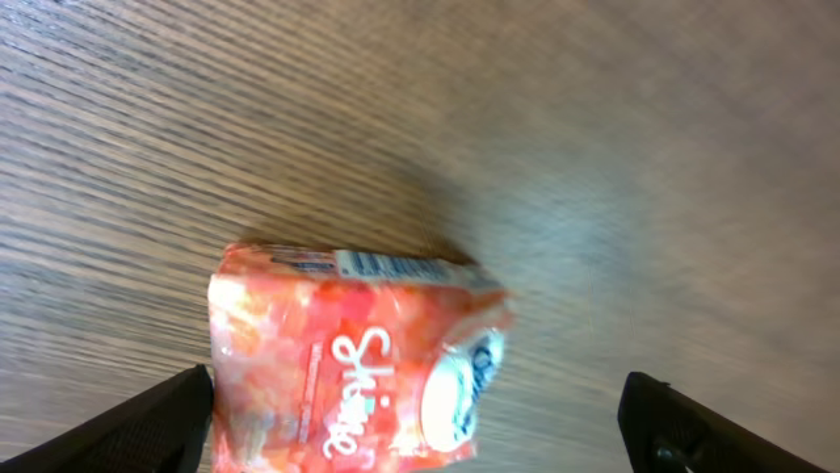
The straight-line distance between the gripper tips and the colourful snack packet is 2 cm.
